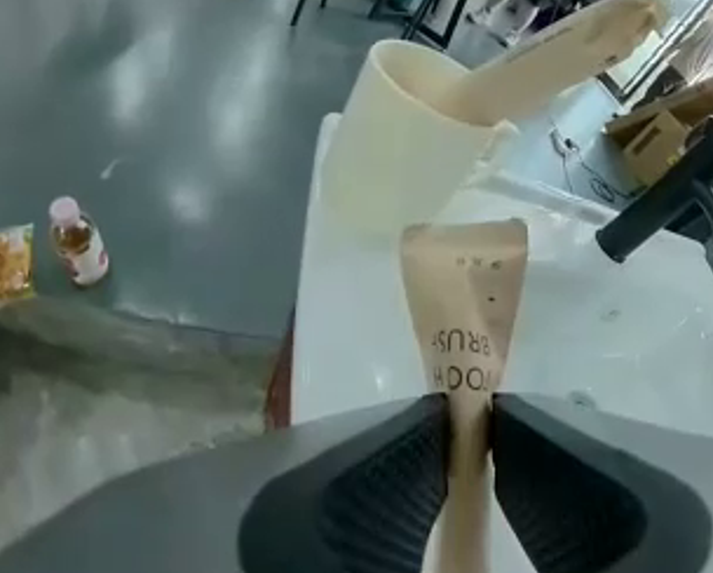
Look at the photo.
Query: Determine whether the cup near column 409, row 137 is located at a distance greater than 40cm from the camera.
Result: no
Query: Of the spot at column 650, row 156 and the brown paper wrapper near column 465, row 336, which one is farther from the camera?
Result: the spot at column 650, row 156
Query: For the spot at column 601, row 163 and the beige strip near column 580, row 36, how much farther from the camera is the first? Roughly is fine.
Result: 156cm
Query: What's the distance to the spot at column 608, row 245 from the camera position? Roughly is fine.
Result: 30cm
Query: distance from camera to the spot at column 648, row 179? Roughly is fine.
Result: 172cm
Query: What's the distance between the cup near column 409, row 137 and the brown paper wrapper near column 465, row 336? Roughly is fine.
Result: 11cm
